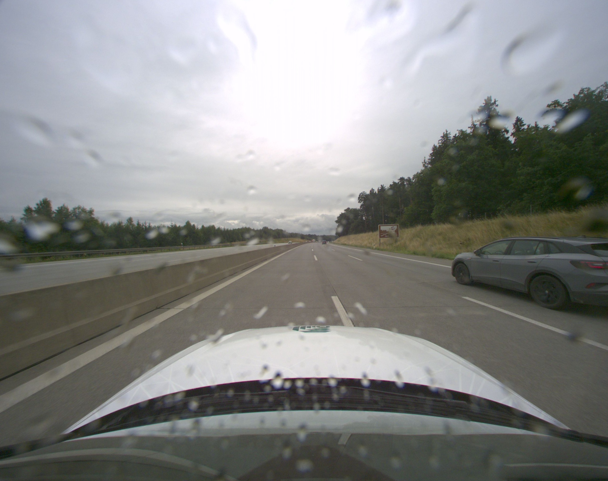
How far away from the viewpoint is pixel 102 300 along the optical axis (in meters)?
3.95

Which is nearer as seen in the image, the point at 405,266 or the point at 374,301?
the point at 374,301

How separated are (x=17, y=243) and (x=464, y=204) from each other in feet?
274

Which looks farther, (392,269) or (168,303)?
(392,269)

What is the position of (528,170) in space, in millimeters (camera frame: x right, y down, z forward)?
(22528, -6930, 23276)

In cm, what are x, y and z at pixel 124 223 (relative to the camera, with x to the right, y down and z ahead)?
(-6254, -535, 7731)

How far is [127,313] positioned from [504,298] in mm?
8645

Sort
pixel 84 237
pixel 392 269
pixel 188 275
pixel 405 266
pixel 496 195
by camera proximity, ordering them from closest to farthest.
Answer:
pixel 188 275
pixel 392 269
pixel 405 266
pixel 496 195
pixel 84 237

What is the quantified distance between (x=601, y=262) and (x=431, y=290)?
328 cm

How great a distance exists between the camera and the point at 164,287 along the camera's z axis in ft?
18.6

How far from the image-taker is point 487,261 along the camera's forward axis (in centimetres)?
669

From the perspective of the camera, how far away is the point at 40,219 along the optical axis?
4744 cm

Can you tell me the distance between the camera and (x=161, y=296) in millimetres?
5413

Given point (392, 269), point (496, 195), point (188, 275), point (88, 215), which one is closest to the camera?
point (188, 275)

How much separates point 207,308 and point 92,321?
1.93m

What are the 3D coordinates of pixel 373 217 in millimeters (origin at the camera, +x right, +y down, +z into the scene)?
(11617, -3890, 40682)

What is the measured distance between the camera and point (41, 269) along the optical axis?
13415mm

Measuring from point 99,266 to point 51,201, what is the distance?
2152 inches

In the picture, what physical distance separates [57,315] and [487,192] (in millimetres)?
50123

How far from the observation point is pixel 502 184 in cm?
3743

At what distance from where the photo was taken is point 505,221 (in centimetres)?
2184

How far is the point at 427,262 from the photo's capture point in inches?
597

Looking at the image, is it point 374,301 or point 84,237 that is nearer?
point 374,301
